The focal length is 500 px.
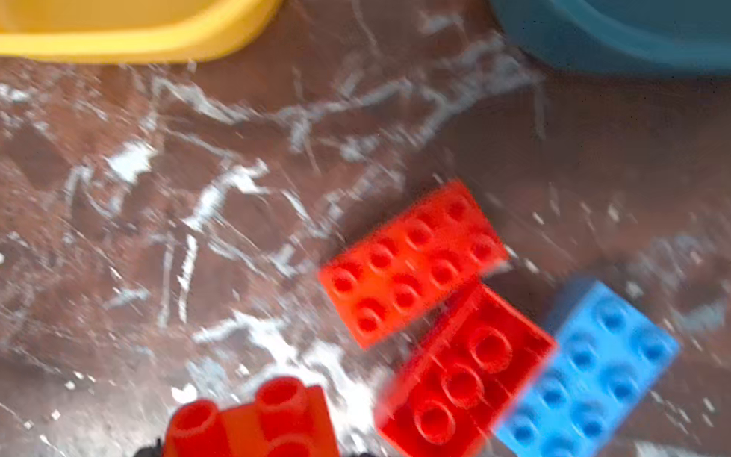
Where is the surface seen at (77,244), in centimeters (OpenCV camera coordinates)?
(-13.0, 0.8, 20.7)

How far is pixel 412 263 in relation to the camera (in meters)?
0.200

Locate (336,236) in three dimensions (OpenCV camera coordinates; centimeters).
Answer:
(-1.4, 0.3, 21.6)

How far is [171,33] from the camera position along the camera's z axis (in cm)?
14.2

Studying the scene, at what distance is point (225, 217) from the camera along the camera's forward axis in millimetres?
211

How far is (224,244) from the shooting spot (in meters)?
0.212

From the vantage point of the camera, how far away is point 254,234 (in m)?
0.213

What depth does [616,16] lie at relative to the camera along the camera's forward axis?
21.6 centimetres

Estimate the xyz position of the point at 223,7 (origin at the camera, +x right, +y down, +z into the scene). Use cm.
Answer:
(-4.3, -6.2, 14.2)

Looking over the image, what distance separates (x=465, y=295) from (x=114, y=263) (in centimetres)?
14.6

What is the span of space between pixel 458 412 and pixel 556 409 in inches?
1.28

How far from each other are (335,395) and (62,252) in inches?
5.30

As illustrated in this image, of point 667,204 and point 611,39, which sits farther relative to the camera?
point 667,204

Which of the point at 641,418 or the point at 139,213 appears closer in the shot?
the point at 139,213

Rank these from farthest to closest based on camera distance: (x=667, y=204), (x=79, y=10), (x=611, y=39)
(x=667, y=204)
(x=79, y=10)
(x=611, y=39)

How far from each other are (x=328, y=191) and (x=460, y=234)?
54 millimetres

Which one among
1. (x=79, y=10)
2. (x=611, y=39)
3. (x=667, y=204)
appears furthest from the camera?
(x=667, y=204)

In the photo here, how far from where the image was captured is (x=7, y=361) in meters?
0.208

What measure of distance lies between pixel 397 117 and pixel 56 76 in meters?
0.154

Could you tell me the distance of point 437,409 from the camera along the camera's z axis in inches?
8.06

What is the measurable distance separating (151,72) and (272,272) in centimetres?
9.9

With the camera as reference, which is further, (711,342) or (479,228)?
(711,342)

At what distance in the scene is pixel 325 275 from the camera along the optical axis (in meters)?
0.198
